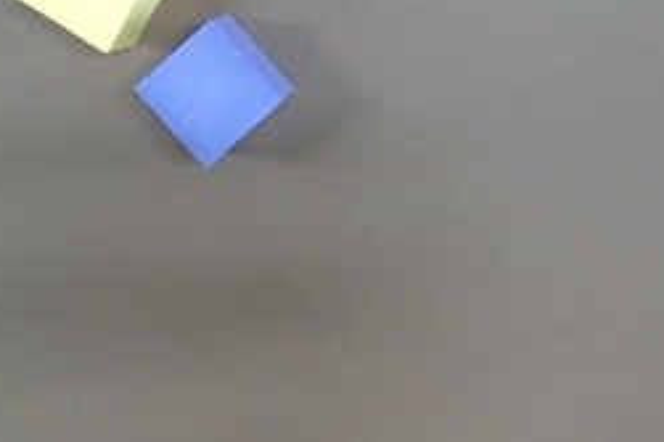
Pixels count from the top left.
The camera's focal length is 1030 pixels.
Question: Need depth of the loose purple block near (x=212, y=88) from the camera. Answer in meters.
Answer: I'd say 0.567 meters.

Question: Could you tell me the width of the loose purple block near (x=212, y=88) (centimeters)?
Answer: Maybe 6.8 centimeters.

